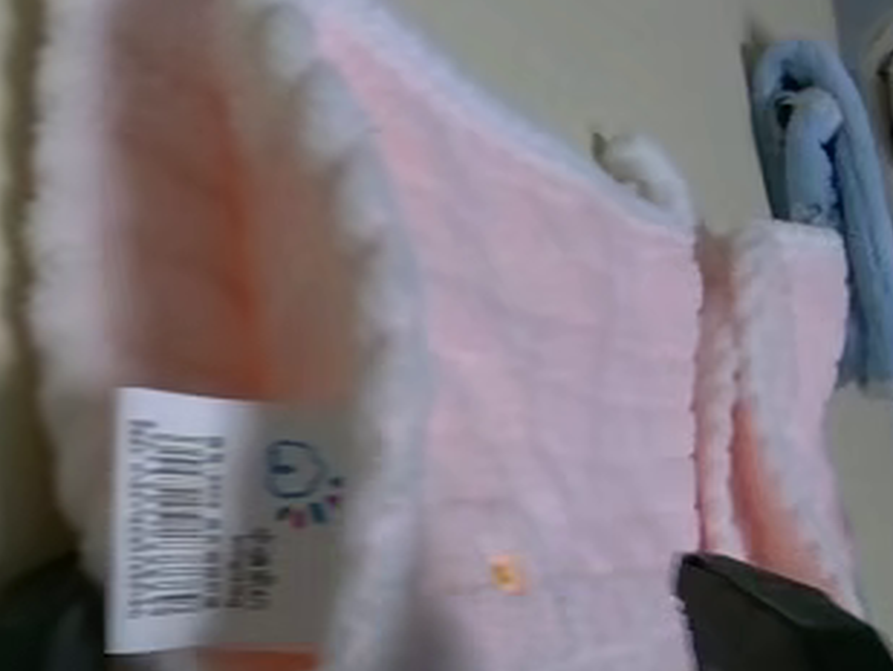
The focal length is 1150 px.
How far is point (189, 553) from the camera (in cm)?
12.0
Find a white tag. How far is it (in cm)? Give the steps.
Pixel: (223, 522)
Edges: (216, 648), (236, 400)
Size in the image = sqrt((236 - 216)^2 + (648 - 400)^2) = 249 px
Actual size ≈ 2.7 cm
Distance from the camera = focal length * actual size / size in the image = 1150 * 2.7 / 249 = 12.5 cm
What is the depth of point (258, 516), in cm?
12.5
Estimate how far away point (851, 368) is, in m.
0.502
